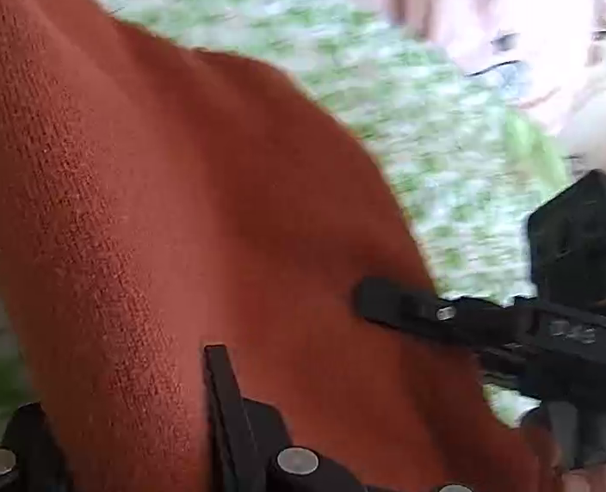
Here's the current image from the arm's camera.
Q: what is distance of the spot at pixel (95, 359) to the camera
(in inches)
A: 3.8 in
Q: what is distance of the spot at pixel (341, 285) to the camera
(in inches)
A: 9.2 in
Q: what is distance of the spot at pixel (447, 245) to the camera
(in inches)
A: 18.8 in
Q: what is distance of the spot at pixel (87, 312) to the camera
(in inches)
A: 3.9 in
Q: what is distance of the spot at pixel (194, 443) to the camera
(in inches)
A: 3.8 in
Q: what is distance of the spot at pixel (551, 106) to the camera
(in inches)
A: 37.1 in
